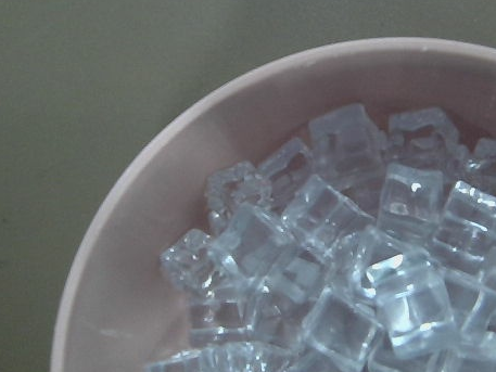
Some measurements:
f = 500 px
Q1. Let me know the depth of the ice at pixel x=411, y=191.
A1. Approx. 18.2 cm

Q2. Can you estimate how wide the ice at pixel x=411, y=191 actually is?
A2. Approx. 2.2 cm

